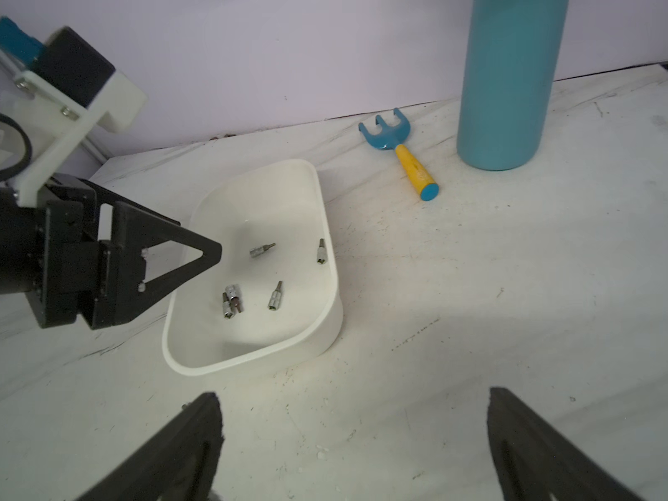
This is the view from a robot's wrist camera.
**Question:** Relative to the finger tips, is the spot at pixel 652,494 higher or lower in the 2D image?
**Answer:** In the 2D image, the spot at pixel 652,494 appears lower than the finger tips.

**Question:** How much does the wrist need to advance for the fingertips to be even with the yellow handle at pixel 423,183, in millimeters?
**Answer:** Approximately 281 millimeters.

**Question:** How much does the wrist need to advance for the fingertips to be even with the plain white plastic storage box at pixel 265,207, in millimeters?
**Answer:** Approximately 325 millimeters.

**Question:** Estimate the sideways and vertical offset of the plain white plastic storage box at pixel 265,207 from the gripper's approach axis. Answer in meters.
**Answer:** It's 0.128 meters left and 0.050 meters down in the gripper's frame.

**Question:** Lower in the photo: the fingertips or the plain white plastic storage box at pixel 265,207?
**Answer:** The fingertips are lower in the photo.

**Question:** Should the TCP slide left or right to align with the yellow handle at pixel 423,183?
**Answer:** Right, as far as I can tell.

